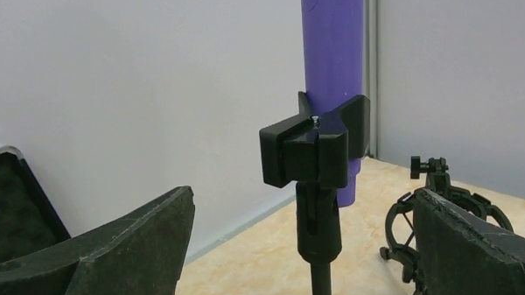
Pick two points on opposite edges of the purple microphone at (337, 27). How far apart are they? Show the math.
Physical size ≈ 3.3 cm
Opposite edges: (303, 27), (363, 27)
Apparent size = 363 - 303 = 60 px
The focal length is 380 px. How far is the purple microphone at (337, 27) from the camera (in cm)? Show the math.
Depth = focal length × physical size / apparent size = 380 × 3.3 / 60 = 20.9 cm
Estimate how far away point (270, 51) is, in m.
0.645
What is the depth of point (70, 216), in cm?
46.3
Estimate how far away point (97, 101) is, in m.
0.461
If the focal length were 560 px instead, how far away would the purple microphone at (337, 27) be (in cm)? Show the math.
Depth = focal length × physical size / apparent size = 560 × 3.3 / 60 = 30.8 cm
